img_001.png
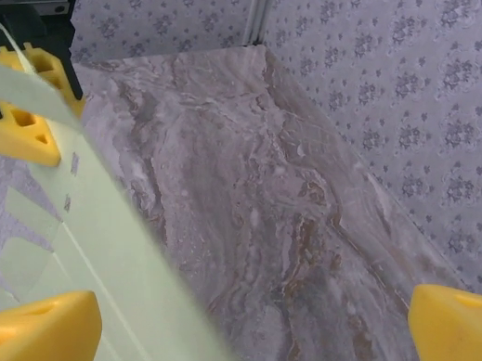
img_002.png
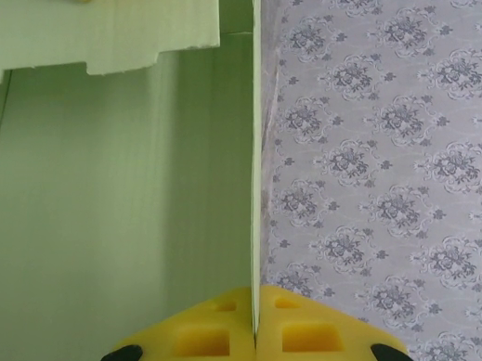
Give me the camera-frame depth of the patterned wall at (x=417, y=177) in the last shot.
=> About 45.3 cm from the camera.
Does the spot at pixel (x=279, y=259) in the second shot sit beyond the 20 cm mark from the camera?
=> Yes
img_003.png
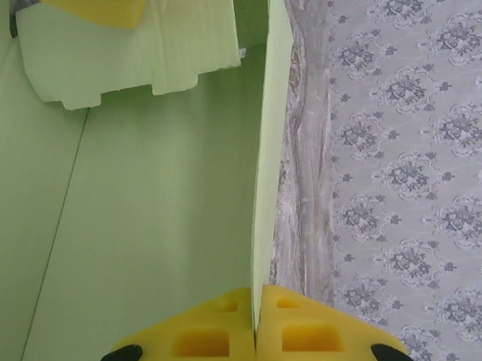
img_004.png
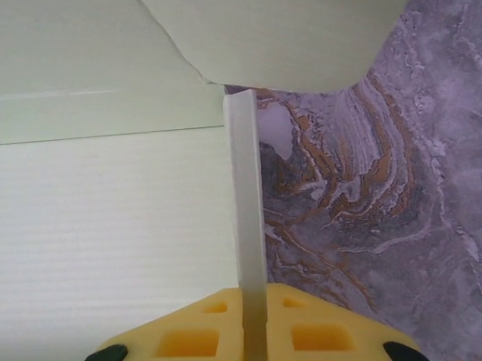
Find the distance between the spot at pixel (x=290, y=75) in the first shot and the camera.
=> 82.5 cm, roughly.
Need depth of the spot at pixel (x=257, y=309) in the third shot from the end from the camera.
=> The depth is 7.4 cm.
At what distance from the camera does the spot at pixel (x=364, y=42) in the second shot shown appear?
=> I'd say 47.7 cm.
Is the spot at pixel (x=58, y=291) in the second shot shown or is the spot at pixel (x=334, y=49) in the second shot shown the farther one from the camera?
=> The spot at pixel (x=334, y=49) in the second shot shown is further.
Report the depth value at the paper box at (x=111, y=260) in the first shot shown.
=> Around 21.6 cm.
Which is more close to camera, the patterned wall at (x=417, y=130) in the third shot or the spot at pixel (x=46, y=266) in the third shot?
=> It looks like the spot at pixel (x=46, y=266) in the third shot is nearer.
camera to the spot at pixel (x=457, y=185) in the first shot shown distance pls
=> It's 54.5 cm away.
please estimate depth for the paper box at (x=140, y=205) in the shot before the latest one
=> The paper box at (x=140, y=205) in the shot before the latest one sits about 15.8 cm away.
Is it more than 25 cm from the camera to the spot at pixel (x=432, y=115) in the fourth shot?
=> No
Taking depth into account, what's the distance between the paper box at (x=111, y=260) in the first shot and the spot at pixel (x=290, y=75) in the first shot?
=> Around 70.1 cm.
